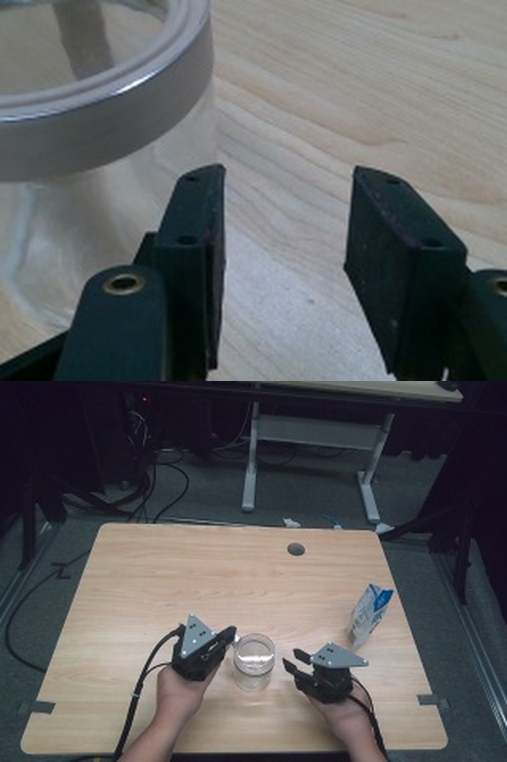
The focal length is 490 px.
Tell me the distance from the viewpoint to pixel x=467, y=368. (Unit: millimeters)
71

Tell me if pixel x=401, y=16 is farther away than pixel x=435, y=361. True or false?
True.

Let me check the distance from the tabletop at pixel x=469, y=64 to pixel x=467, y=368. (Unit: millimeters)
221

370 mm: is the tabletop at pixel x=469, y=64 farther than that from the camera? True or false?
False.

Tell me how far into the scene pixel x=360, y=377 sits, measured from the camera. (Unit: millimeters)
149

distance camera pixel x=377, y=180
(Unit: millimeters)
98

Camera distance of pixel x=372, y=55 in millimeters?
259

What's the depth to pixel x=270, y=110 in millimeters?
230

